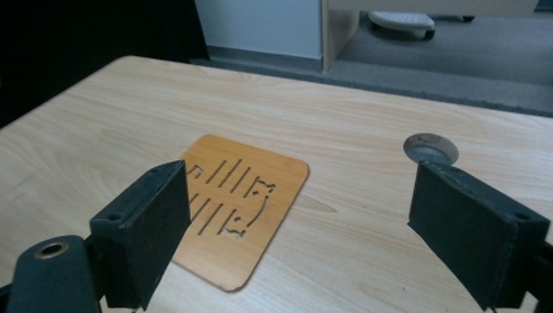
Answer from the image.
* **farther from lens, the coaster located at <240, 196> or the surface at <440, 223>:** coaster located at <240, 196>
* **farther from lens, the surface at <218, 29> or the surface at <301, 291>:** surface at <218, 29>
* **farther from lens, the surface at <308, 262> or the surface at <331, 28>:** surface at <331, 28>
* **distance camera to the surface at <178, 51> (metres):** 1.490
* **the surface at <513, 58> z-depth (metres):** 1.402
